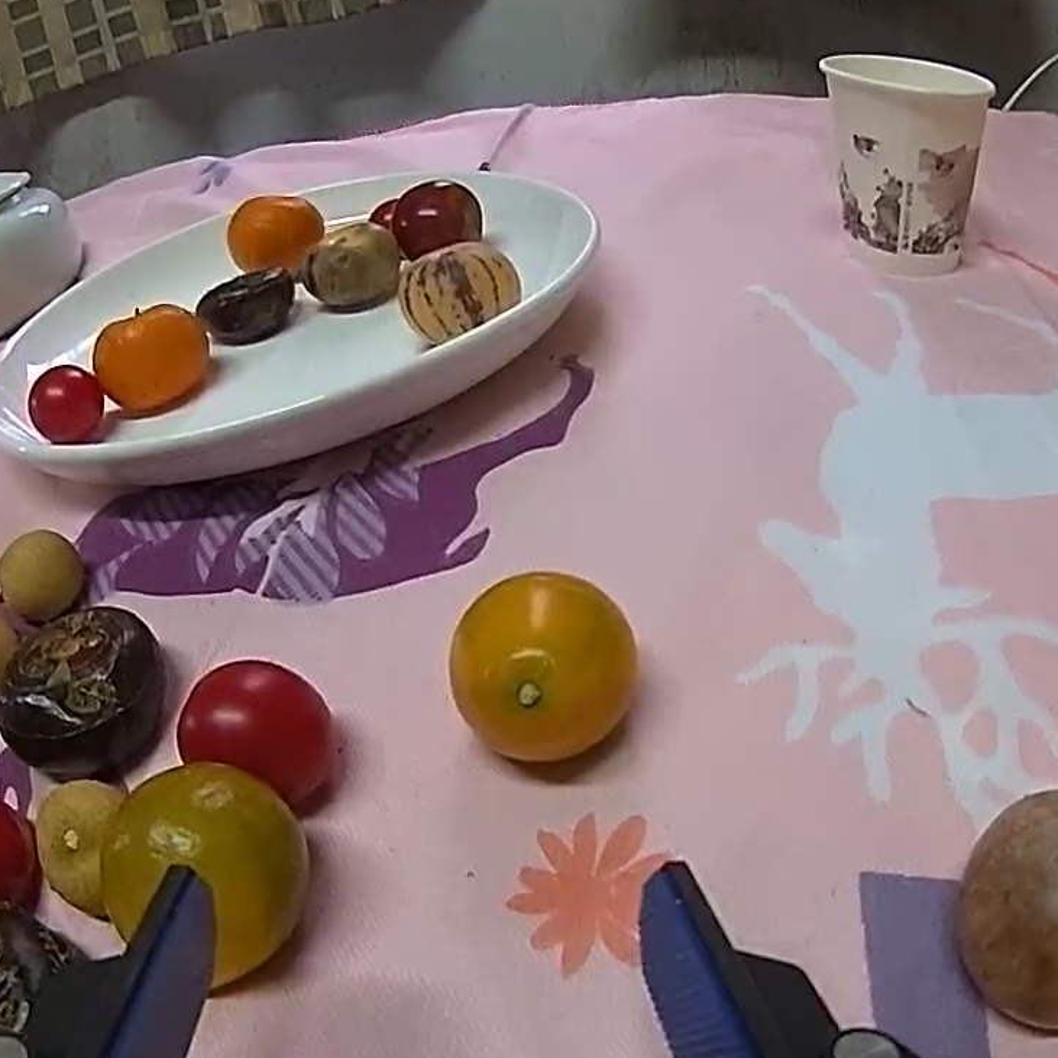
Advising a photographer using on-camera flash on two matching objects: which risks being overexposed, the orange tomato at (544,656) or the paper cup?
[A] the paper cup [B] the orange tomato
B
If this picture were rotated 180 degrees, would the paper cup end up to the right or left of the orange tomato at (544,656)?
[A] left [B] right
A
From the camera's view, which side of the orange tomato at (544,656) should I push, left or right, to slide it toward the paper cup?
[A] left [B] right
A
